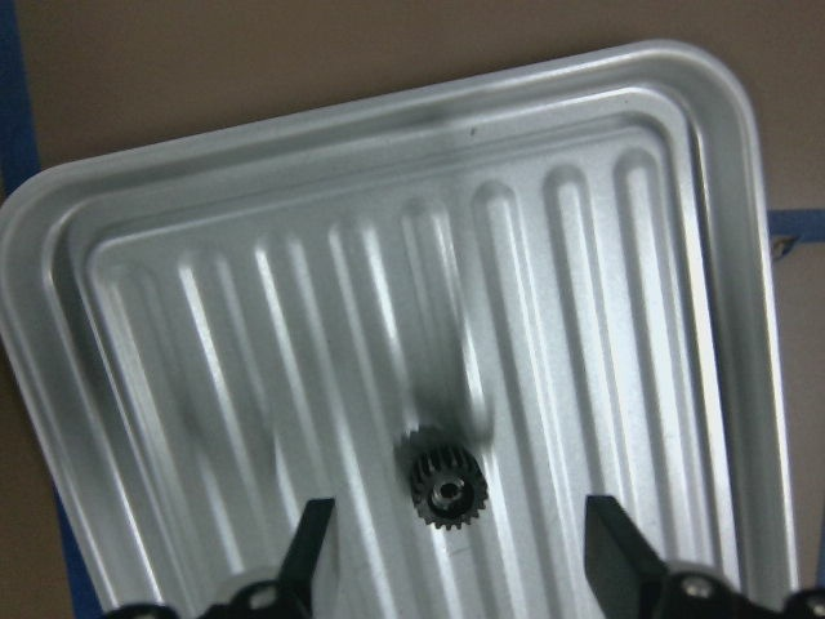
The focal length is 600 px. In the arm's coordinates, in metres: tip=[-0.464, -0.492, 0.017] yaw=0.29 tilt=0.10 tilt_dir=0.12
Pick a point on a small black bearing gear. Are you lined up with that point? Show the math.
Small black bearing gear: pixel (447, 482)
Spot straight below the gripper: (452, 506)
Gap right in the image ~ 0.000 m
Gap up in the image ~ 0.006 m
Image right, in the arm's axes = (cos(yaw), sin(yaw)) = (cos(0.29), sin(0.29)) = (0.958, 0.286)
Image up, in the arm's axes = (-sin(yaw), cos(yaw)) = (-0.286, 0.958)
Move = gap right * image right + gap up * image up = 0.000 * (0.958, 0.286) + 0.006 * (-0.286, 0.958) = (-0.002, 0.006) m
Target = tip + move = (-0.464, -0.492) + (-0.002, 0.006) = (-0.466, -0.486) m
Distance to move = sqrt((-0.002)**2 + 0.006**2) = 0.006 m
Lined up (within 0.02 m)? 0.006 < 0.02, so yes
